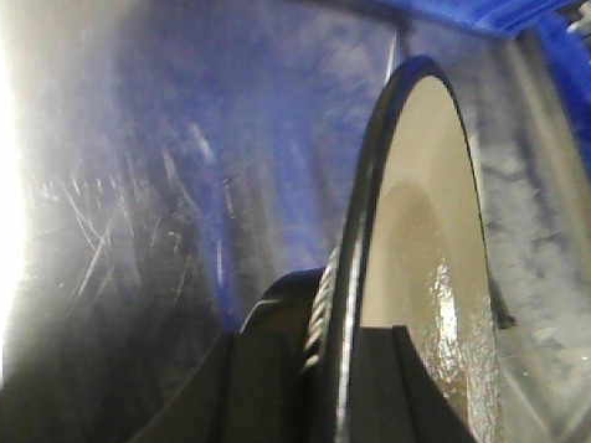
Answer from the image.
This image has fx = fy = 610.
Please tell me the depth of point 26,264 as seen from the camera. Reply in plain English.
I'd say 21.4cm.

depth of point 396,129
Reply in plain English.
Approximately 12.5cm.

Let me know the depth of point 189,426. Reply in plain English.
It's roughly 8.1cm from the lens.

So how far away from us is point 535,295 in this picture? Reply in plain English.
Somewhere near 51.4cm.

What's the depth to point 230,250? Reply in plain English.
Approximately 28.1cm.

Which lies at a shorter distance from the camera: point 586,194 or point 323,336? Reply in plain English.
Pretty sure it's point 323,336.

How far is point 586,194 located from point 396,129? Reply in plain English.
66.7cm

